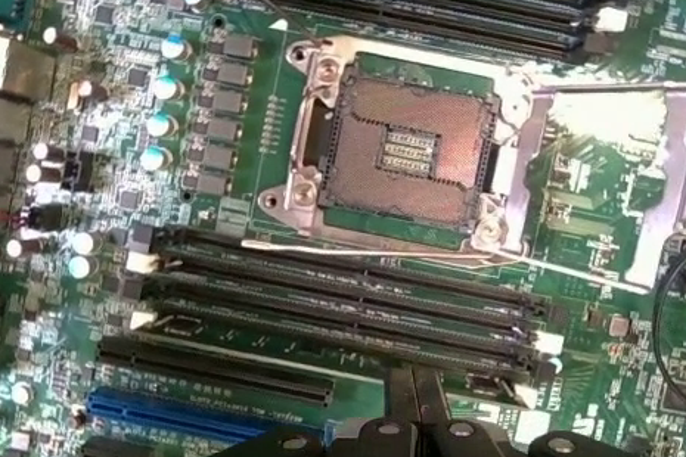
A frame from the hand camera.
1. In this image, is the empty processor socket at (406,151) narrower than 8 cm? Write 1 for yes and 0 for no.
1
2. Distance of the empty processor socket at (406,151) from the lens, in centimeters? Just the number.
21.7
